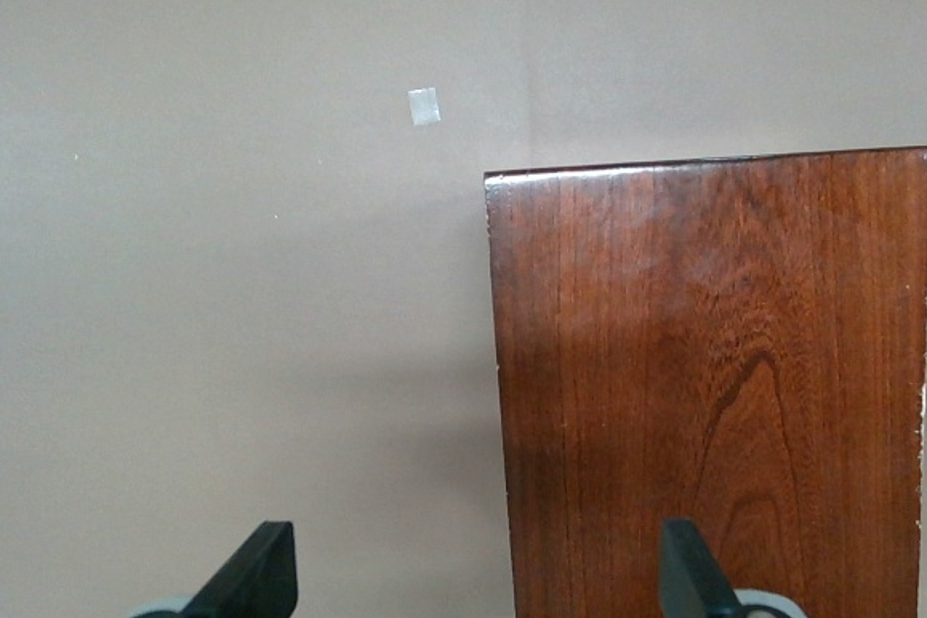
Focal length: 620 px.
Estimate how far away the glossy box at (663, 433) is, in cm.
37.7
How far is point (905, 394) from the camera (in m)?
0.372
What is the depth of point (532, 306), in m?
0.362
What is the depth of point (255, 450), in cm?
59.3
